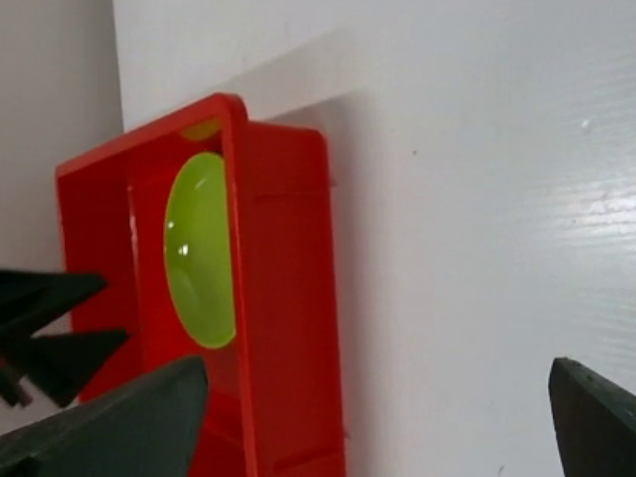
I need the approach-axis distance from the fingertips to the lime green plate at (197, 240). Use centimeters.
Roughly 27.3 cm ahead of the tips.
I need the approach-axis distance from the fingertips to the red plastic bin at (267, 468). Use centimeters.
Roughly 7.4 cm ahead of the tips.
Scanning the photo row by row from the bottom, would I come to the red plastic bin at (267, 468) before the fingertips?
Yes.
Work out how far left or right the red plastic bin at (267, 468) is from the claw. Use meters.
That's 0.075 m left.
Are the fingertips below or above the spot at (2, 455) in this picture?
The fingertips appear above the spot at (2, 455) in the picture.
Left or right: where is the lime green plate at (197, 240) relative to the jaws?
The answer is left.
